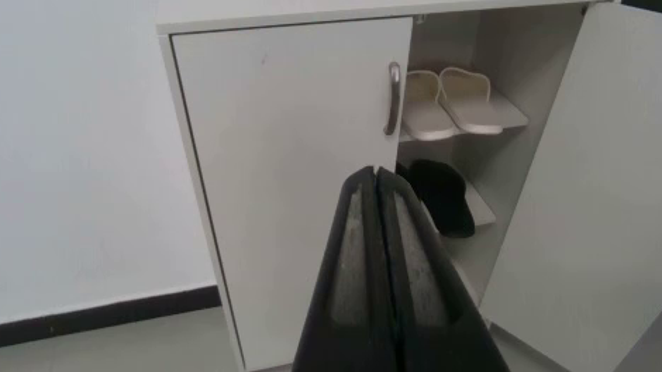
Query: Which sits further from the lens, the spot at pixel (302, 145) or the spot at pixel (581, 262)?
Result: the spot at pixel (581, 262)
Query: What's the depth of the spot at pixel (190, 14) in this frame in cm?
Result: roughly 38.0 cm
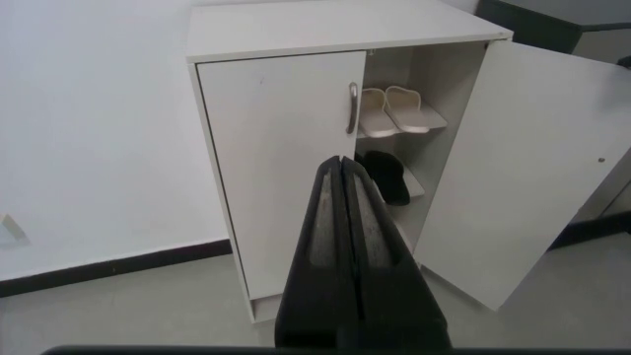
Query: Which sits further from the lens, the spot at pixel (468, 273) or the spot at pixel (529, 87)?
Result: the spot at pixel (468, 273)
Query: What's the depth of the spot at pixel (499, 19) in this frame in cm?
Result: roughly 63.0 cm
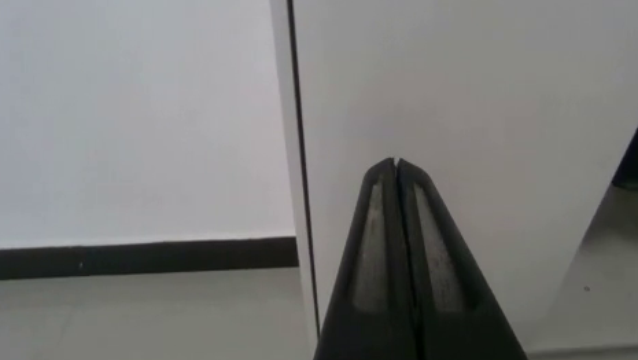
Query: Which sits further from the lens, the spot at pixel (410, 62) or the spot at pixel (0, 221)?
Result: the spot at pixel (0, 221)
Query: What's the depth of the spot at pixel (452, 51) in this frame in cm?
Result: roughly 22.7 cm
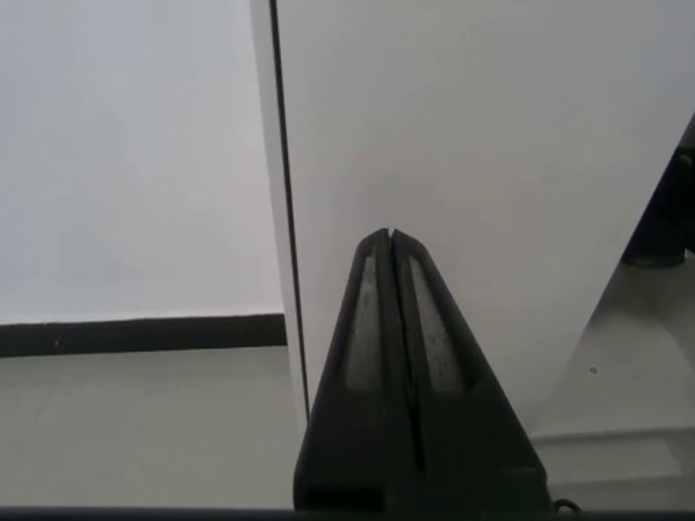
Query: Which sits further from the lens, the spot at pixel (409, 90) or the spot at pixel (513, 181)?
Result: the spot at pixel (513, 181)
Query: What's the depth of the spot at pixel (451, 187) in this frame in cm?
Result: roughly 25.2 cm
